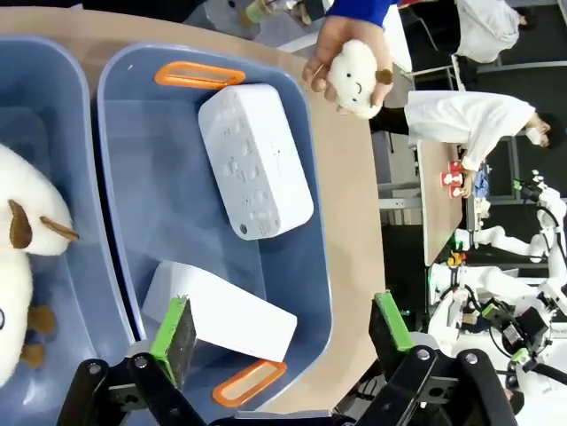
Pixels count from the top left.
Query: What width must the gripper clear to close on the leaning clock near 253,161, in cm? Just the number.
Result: 8.2
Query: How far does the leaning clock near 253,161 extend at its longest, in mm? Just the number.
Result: 134
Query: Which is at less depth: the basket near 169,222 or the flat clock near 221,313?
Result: flat clock
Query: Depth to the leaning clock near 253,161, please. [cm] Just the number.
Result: 26.6
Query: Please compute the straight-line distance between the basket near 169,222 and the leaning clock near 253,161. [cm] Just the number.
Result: 9.4
